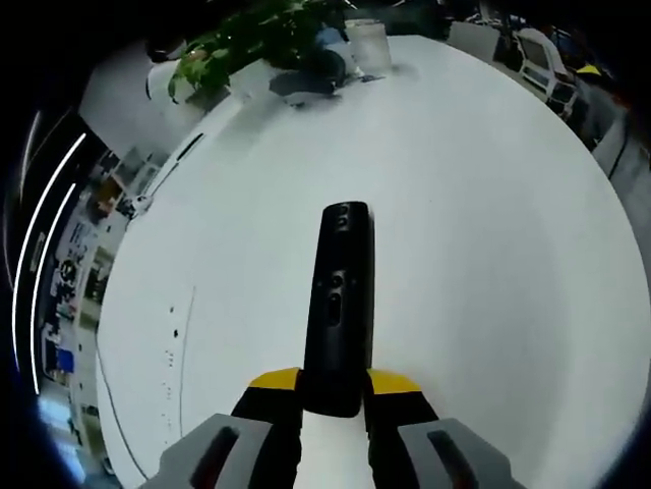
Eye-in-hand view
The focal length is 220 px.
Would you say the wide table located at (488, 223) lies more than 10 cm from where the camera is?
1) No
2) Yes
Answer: 2
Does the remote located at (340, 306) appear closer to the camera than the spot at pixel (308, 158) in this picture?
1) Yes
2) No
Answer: 1
